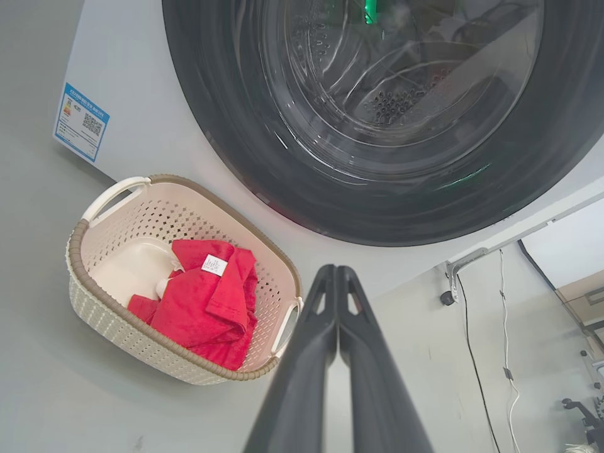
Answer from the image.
Of the perforated drum at (396,100) and the spot at (513,358), which lies nearer to the camera?
Answer: perforated drum at (396,100)
How far into the scene is the spot at (191,234), counting from the camera? I need it in m. Just the number.
Answer: 0.516
Along the viewing direction, how far away is the spot at (178,48)? I need it in m. Just the number.
Answer: 0.339
how far away is the perforated drum at (396,100) from the spot at (178,48)
I need it in m. Just the number.
Answer: 0.248
What distance separates the spot at (64,123) from the camera? I need it in m. Just the number.
Answer: 0.468
How far does the spot at (270,328) lie from the point of view of this shot? I need it in m. Just the number.
Answer: 0.472
How far back from the lens is the spot at (213,293)? I need it in m. Just the number.
Answer: 0.428
Can you tell how far the spot at (401,98) is from the camera? I need it in m. Just the number.
Answer: 0.373
